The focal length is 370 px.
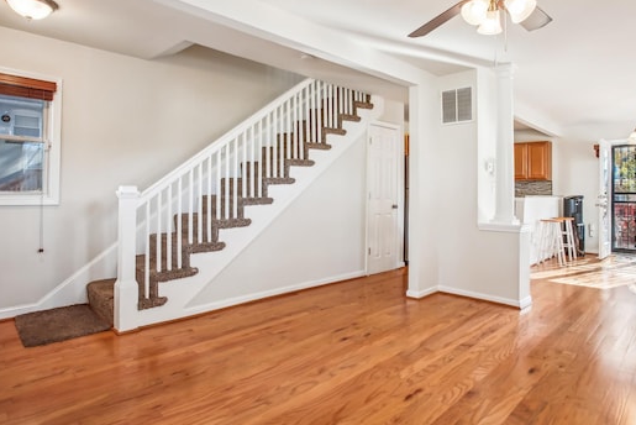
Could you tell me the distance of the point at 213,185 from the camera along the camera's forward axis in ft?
15.0

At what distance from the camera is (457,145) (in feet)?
14.0

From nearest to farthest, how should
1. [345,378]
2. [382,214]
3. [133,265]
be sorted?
[345,378] → [133,265] → [382,214]

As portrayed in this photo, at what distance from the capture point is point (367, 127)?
521 centimetres

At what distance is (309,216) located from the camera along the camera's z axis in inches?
182

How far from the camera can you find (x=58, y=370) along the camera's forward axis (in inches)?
101

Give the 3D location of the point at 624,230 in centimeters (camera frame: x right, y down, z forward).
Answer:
(600, 34, 712)

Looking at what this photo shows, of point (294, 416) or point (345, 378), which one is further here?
point (345, 378)

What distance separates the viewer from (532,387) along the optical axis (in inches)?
89.7

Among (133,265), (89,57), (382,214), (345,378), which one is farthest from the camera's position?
(382,214)

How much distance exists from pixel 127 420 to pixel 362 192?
152 inches

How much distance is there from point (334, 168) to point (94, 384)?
132 inches

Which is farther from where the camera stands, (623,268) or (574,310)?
(623,268)

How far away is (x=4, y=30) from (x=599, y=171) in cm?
906

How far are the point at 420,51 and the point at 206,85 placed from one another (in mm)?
2596

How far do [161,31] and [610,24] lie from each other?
3.87 m

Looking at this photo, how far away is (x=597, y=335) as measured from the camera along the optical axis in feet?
10.1

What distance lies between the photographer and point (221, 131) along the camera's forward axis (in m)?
4.77

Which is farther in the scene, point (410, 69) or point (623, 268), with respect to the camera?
point (623, 268)

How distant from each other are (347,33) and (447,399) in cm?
292

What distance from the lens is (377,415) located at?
201cm

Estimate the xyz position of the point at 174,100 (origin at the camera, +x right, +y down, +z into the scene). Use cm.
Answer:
(-167, -132, 438)

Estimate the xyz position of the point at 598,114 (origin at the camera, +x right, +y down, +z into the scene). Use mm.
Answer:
(4935, -1730, 6320)
